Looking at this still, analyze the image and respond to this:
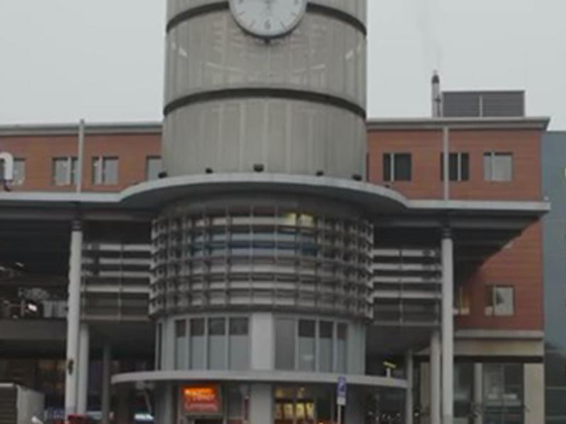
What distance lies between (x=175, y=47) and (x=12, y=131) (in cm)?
2533

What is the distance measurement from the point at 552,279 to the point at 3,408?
37174mm

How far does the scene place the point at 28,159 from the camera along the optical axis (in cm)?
7505

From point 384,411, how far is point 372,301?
2627 centimetres

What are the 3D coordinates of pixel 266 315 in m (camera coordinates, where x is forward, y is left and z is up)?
(48.78, 0.60, -3.79)

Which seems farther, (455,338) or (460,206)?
(455,338)

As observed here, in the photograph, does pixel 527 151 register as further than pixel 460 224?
Yes

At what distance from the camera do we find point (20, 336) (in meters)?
72.4

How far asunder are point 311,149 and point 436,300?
9001 mm

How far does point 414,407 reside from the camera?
75.9 meters

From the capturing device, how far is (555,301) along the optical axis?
7964cm

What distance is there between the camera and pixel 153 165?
73.9 metres

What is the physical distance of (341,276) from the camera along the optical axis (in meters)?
50.4

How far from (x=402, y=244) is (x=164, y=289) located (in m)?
11.1

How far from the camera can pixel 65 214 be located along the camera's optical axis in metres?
54.1

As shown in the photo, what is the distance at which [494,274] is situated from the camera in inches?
2898

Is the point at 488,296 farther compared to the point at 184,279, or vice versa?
the point at 488,296

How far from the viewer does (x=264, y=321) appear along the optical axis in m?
48.7

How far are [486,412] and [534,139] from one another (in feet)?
50.5

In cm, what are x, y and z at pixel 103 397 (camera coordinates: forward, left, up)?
(6671, 900, -930)

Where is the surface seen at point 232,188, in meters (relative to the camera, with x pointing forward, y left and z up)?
(49.22, 1.87, 0.85)
